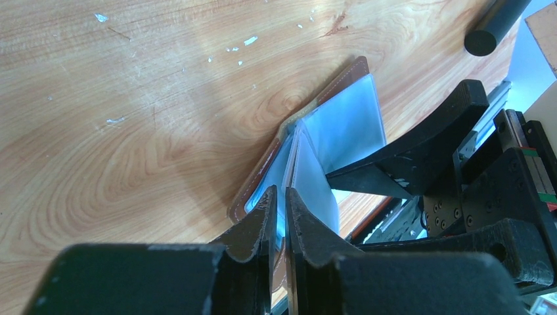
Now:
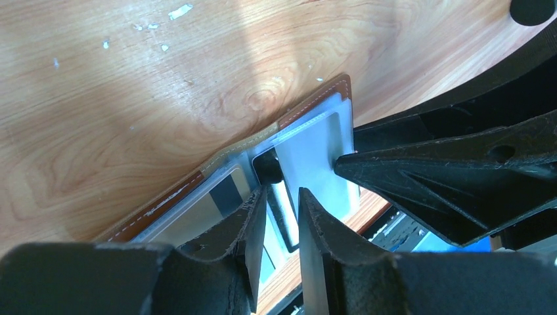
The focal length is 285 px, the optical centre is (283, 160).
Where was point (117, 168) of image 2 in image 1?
[204, 143]
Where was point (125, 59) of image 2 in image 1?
[218, 69]
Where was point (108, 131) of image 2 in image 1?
[203, 116]
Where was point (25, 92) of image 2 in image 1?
[166, 86]
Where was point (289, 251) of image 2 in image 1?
hidden
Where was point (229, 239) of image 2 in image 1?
on the gripper
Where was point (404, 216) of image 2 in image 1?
[397, 215]
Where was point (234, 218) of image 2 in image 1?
on the gripper
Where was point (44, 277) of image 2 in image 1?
on the gripper
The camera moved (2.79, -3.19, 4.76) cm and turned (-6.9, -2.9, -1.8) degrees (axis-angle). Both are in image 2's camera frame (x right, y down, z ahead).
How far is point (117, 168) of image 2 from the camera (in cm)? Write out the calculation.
Match in image 1: (204, 143)
Lens distortion: small
Without the rotation = (204, 143) rotated by (6.9, 2.9, 1.8) degrees = (219, 106)
Disparity in x = 219 - 117 = 102 px
Pixels from centre = 219 - 283 = -64 px
Depth = (focal length * move right - pixels from centre * move ahead) / disparity = (285 * 2.79 - (-64) * 4.76) / 102 = (795.15 - (-304.64)) / 102 = 1099.79 / 102 = 10.8 cm
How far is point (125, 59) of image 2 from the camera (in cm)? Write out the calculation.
Match in image 1: (218, 69)
Lens distortion: small
Without the rotation = (218, 69) rotated by (6.9, 2.9, 1.8) degrees = (234, 29)
Disparity in x = 234 - 125 = 109 px
Pixels from centre = 234 - 283 = -49 px
Depth = (focal length * move right - pixels from centre * move ahead) / disparity = (285 * 2.79 - (-49) * 4.76) / 109 = (795.15 - (-233.24)) / 109 = 1028.39 / 109 = 9.4 cm
